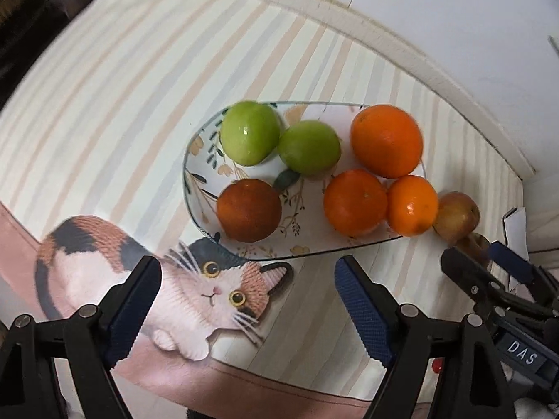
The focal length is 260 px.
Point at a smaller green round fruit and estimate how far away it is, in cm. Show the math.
Location: (308, 147)
Opposite edges: (296, 122), (321, 171)
Apparent size = √((321 − 296)² + (171 − 122)²) = 55 px
Physical size ≈ 5.1 cm
Depth = focal length × physical size / apparent size = 260 × 5.1 / 55 = 24.1 cm
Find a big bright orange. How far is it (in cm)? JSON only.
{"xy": [386, 139], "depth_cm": 21.3}
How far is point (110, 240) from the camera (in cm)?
24.3
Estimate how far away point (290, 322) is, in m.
0.239
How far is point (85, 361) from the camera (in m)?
0.049
